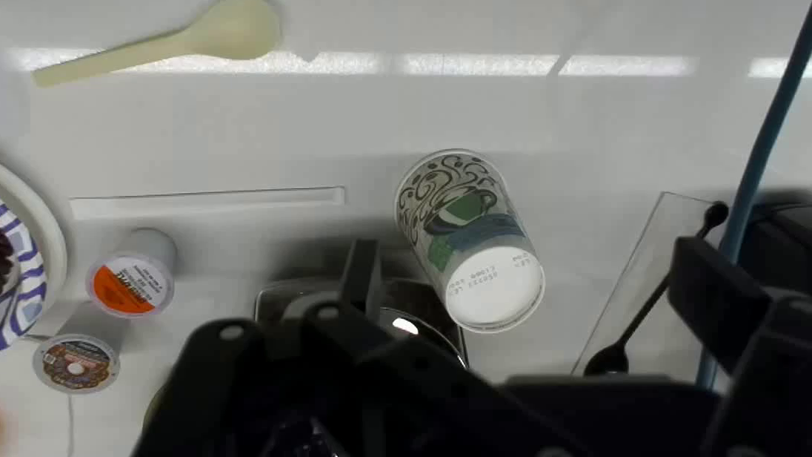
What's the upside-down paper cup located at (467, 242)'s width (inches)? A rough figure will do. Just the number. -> 3
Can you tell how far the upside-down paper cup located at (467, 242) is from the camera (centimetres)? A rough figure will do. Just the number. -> 31
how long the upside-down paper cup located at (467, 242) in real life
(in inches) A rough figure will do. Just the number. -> 5
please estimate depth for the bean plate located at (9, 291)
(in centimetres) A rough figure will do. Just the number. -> 36
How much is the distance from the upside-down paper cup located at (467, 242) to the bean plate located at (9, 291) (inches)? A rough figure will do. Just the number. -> 12
